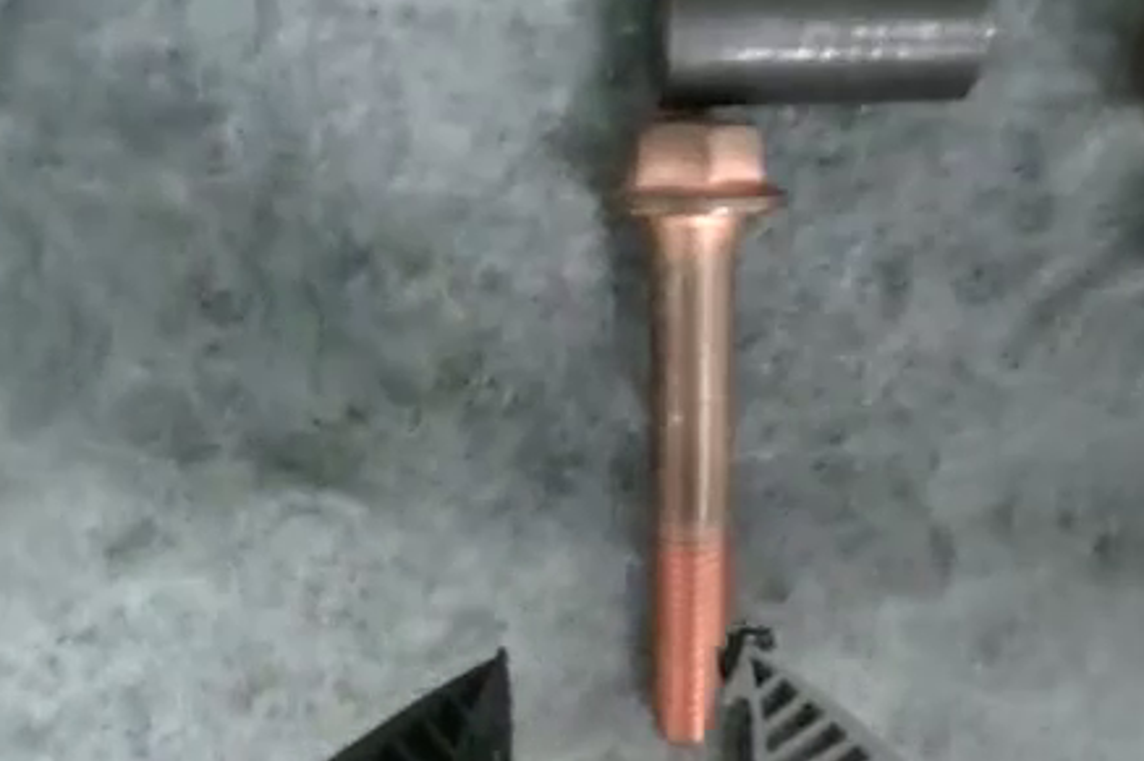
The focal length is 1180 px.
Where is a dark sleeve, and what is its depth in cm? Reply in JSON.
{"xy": [820, 11], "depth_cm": 12.1}
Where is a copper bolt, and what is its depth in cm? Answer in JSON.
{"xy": [689, 417], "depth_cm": 13.4}
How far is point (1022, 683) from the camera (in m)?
0.154
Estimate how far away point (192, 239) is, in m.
0.135
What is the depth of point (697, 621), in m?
0.143
